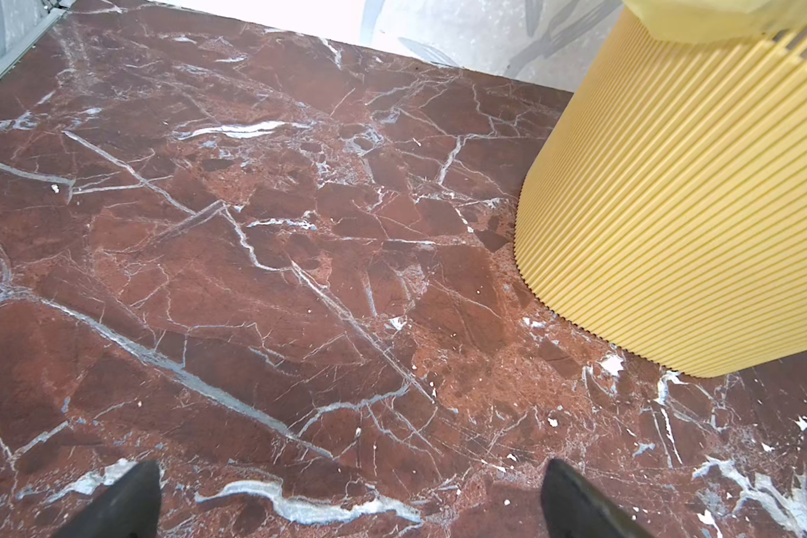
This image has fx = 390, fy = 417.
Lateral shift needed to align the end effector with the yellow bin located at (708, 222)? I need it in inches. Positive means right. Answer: 7.4
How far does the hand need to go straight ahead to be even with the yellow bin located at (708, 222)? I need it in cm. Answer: 12.3
